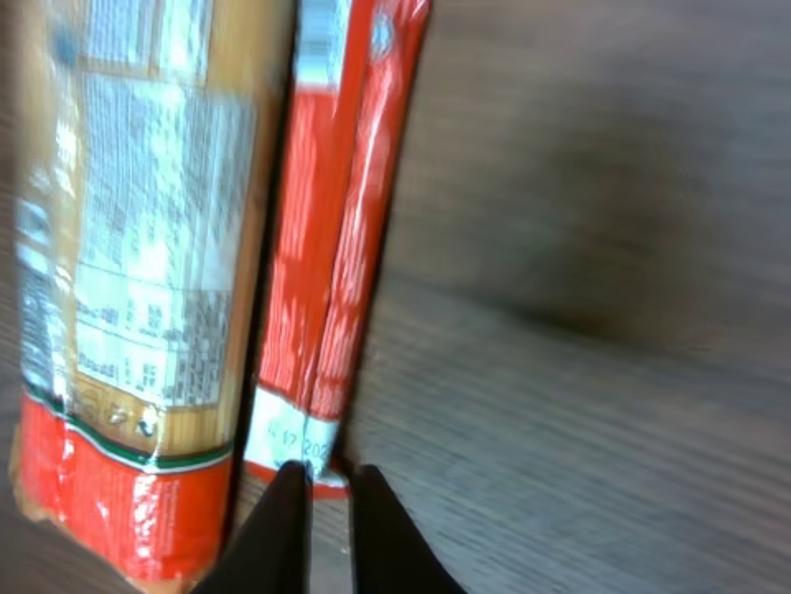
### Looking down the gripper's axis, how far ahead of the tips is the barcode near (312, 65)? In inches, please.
In the pointing direction, the distance still to close between the jaws and the barcode near (312, 65) is 2.5 in.

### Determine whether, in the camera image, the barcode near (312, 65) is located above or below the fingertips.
The barcode near (312, 65) appears above the fingertips in the camera image.

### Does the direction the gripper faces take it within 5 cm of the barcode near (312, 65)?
No

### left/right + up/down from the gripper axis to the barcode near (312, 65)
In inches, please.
The in-plane displacement from the gripper axis to the barcode near (312, 65) amounts to 0.2 in left and 2.7 in up.

